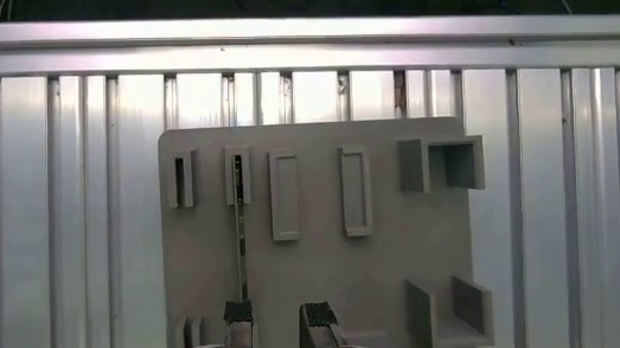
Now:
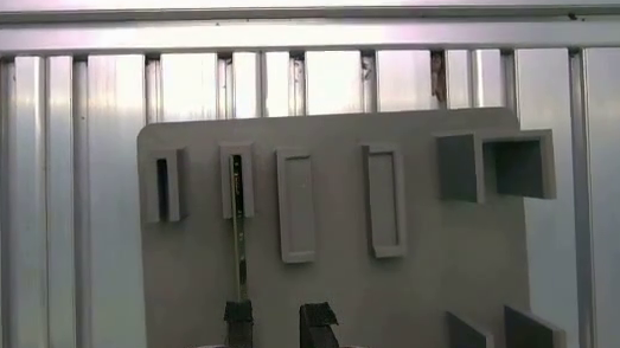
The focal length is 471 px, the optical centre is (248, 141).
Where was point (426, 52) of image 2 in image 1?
[390, 72]
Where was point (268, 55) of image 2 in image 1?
[263, 74]
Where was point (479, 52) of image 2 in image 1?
[433, 72]
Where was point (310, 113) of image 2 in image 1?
[296, 121]
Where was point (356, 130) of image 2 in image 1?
[332, 135]
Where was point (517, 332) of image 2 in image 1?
[458, 294]
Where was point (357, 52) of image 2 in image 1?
[334, 72]
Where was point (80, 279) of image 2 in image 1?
[111, 255]
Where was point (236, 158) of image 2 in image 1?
[237, 157]
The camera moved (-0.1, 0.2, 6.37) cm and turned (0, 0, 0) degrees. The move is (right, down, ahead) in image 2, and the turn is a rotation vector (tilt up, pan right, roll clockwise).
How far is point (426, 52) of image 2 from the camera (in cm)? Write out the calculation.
Same point in image 1: (390, 72)
Lens distortion: small
With the camera's turn undone = (390, 72) rotated by (0, 0, 0) degrees = (390, 72)
Parallax in x = 390 - 426 = -36 px
Pixels from centre = 390 - 248 = 142 px
Depth = (focal length * move right - pixels from centre * move ahead) / parallax = (471 * (-0.1) - 142 * 6.37) / (-36) = (-47.1 - 904.54) / (-36) = -951.64 / (-36) = 26.4 cm
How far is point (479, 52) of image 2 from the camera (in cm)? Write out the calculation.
Same point in image 1: (433, 72)
Lens distortion: small
With the camera's turn undone = (433, 72) rotated by (0, 0, 0) degrees = (433, 72)
Parallax in x = 433 - 479 = -46 px
Pixels from centre = 433 - 248 = 185 px
Depth = (focal length * move right - pixels from centre * move ahead) / parallax = (471 * (-0.1) - 185 * 6.37) / (-46) = (-47.1 - 1178.45) / (-46) = -1225.55 / (-46) = 26.6 cm
